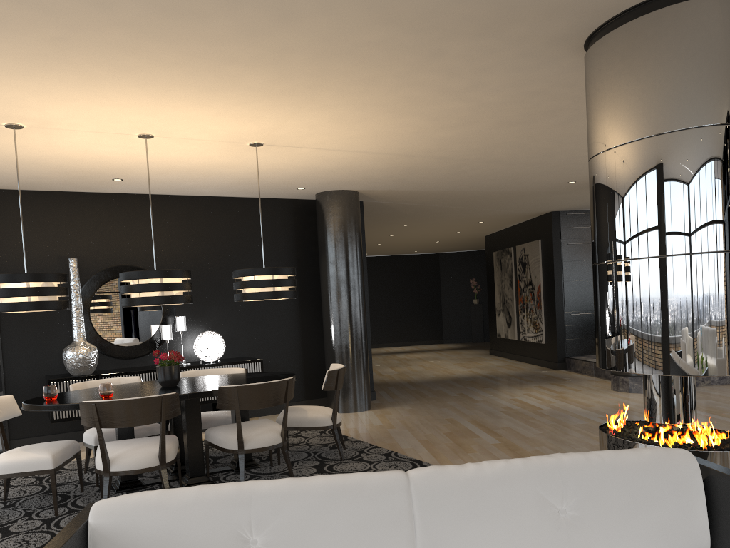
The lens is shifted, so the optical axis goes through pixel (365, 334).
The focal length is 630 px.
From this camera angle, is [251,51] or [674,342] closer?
[674,342]

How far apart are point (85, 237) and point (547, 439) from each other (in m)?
5.28

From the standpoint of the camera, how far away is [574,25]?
3.32 meters

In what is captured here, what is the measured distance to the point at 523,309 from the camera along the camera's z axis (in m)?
12.2

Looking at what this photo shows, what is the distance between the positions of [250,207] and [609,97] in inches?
207

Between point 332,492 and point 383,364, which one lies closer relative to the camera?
point 332,492

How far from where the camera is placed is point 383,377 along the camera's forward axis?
11.3 meters

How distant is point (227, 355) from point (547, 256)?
20.1 ft

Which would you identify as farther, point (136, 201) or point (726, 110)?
point (136, 201)

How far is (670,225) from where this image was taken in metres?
3.07

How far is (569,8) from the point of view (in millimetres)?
3123

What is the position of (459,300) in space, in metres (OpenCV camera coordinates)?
(2.83, -1.01, 18.89)

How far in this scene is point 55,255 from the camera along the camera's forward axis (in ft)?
22.2

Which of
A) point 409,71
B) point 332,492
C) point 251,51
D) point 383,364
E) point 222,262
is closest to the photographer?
point 332,492

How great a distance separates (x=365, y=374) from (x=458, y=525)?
5966mm

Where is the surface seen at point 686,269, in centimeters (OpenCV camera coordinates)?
(155, -31, 304)

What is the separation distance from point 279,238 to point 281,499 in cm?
640

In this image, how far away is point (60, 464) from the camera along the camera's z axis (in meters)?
4.38

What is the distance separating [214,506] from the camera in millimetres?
1872

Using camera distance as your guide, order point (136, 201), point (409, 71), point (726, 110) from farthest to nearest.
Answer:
1. point (136, 201)
2. point (409, 71)
3. point (726, 110)

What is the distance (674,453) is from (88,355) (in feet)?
19.2

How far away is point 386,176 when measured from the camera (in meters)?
7.02

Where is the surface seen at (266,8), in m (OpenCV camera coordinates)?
(-0.46, -1.52, 2.94)
